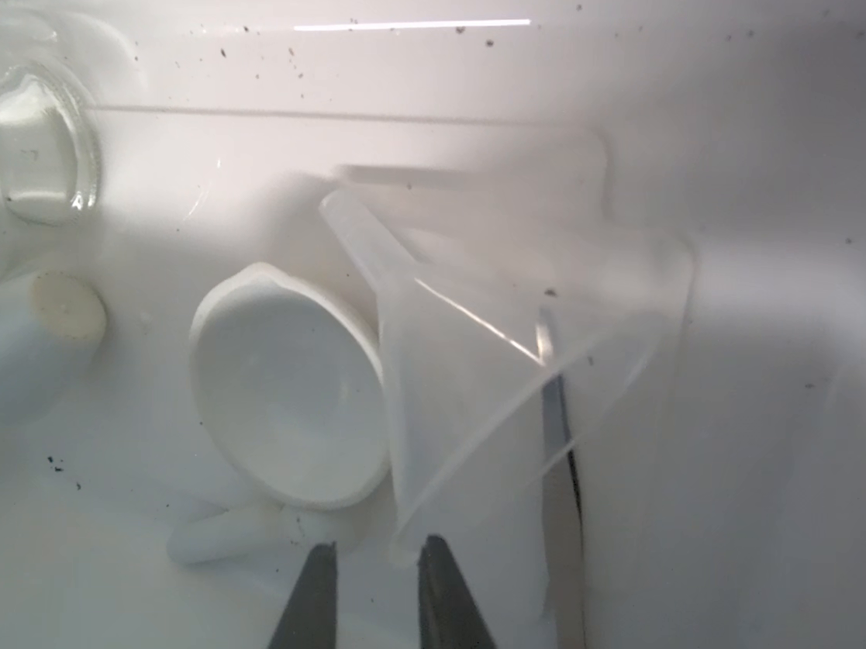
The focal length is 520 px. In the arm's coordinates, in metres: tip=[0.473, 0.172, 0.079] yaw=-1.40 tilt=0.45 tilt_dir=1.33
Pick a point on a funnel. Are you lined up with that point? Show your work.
Funnel: pixel (578, 303)
Going straight down, the gripper lands at: (448, 402)
Gap right in the image: about 0.031 m
Gap up in the image: about 0.033 m
Image right, in the arm's axes = (cos(yaw), sin(yaw)) = (cos(-1.40), sin(-1.40)) = (0.170, -0.985)
Image up, in the arm's axes = (-sin(yaw), cos(yaw)) = (0.985, 0.170)
Move = gap right * image right + gap up * image up = 0.031 * (0.170, -0.985) + 0.033 * (0.985, 0.170) = (0.038, -0.025) m
Goal = tip + move = (0.473, 0.172) + (0.038, -0.025) = (0.511, 0.147) m
Distance to move = sqrt(0.038^2 + (-0.025)^2) = 0.045 m
Lined up (within 0.02 m)? 0.045 >= 0.02, so no
